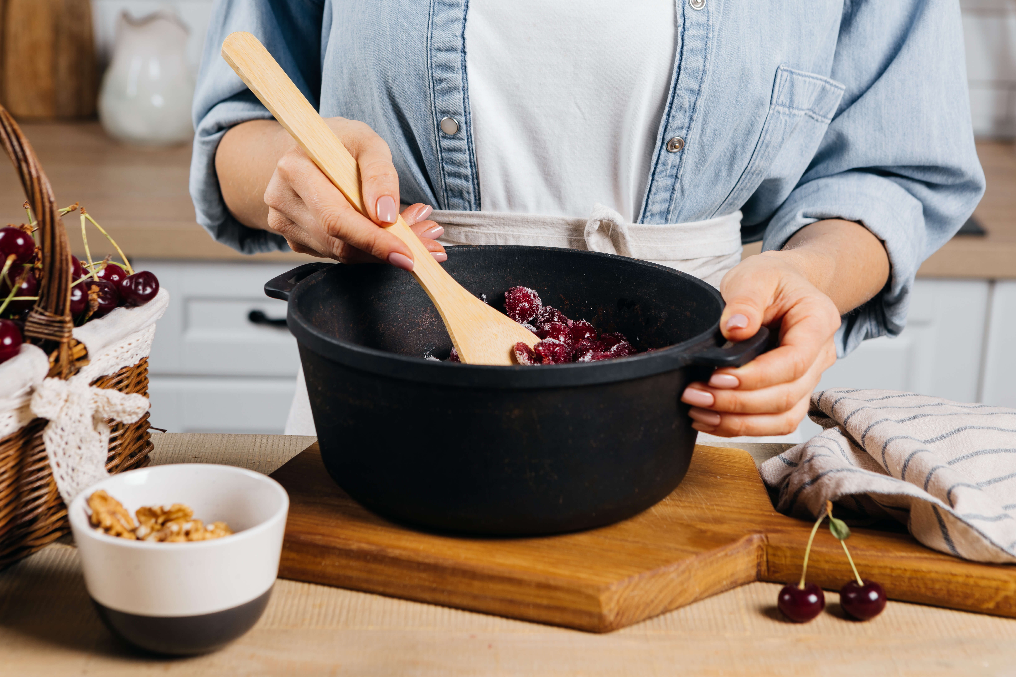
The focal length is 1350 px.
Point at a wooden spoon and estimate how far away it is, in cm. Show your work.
Pixel: (344, 172)
Edge pixels: (229, 38), (509, 363)
Size in the image = √((509 - 229)² + (363 - 38)²) = 429 px
Real size ≈ 26.3 cm
Depth = focal length × real size / size in the image = 1350 × 26.3 / 429 = 82.8 cm
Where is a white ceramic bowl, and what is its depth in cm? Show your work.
Pixel: (185, 570)
Edge pixels: (96, 603), (289, 503)
Size in the image = √((289 - 96)² + (603 - 503)²) = 217 px
Real size ≈ 10.5 cm
Depth = focal length × real size / size in the image = 1350 × 10.5 / 217 = 65.3 cm
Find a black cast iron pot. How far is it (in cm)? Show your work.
Pixel: (505, 409)
Edge pixels: (310, 389), (753, 356)
Size in the image = √((753 - 310)² + (389 - 356)²) = 444 px
Real size ≈ 24.2 cm
Depth = focal length × real size / size in the image = 1350 × 24.2 / 444 = 73.6 cm
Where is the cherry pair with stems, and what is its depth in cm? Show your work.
Pixel: (849, 594)
Edge pixels: (809, 620), (845, 523)
Size in the image = √((845 - 809)² + (620 - 523)²) = 103 px
Real size ≈ 5.5 cm
Depth = focal length × real size / size in the image = 1350 × 5.5 / 103 = 72.1 cm
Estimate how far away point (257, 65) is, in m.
0.798
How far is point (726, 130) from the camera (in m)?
0.965
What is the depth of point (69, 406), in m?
0.714
